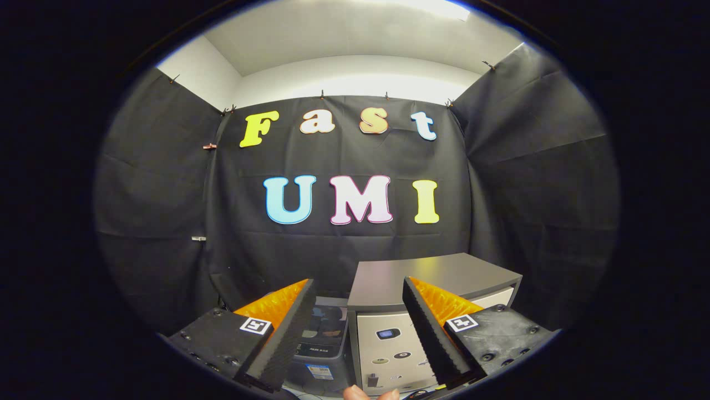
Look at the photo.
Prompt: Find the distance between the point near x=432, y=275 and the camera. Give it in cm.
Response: 38.7 cm

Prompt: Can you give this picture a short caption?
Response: Colourful letters spelling "Fast UMI" hang on a black curtain beyond my open gripper.

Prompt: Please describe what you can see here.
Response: Through a round fisheye view, I see my two dark and orange gripper jaws in front of a grey box-like cabinet and a dark appliance-like object, with black curtains behind carrying bright letters and a few fingertips at the bottom edge.

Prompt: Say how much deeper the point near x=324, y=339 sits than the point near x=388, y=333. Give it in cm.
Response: 11.4 cm

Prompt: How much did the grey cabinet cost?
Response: I can't tell what the cabinet cost just from looking at it.

